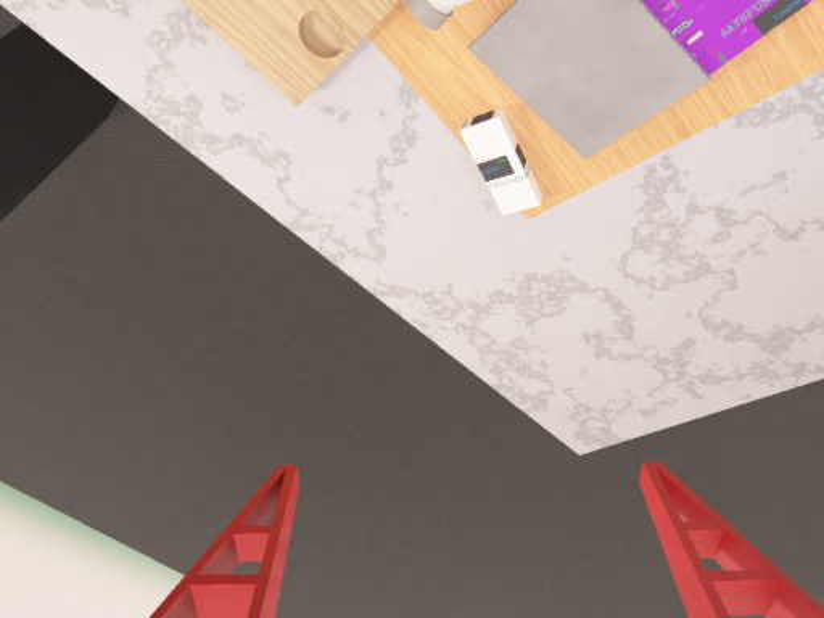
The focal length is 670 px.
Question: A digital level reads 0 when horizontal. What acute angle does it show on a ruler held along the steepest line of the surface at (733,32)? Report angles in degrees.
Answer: 0 deg

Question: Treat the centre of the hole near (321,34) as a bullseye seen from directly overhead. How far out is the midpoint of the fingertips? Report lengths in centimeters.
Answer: 20 cm

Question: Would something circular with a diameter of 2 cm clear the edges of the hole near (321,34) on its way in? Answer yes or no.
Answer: yes

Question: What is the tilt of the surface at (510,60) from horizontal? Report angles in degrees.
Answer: 8 deg

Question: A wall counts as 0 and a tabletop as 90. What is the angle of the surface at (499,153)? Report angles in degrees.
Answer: 90 deg

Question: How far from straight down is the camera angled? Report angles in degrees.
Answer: 49 deg

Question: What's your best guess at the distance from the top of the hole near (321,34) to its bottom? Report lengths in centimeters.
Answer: 1 cm

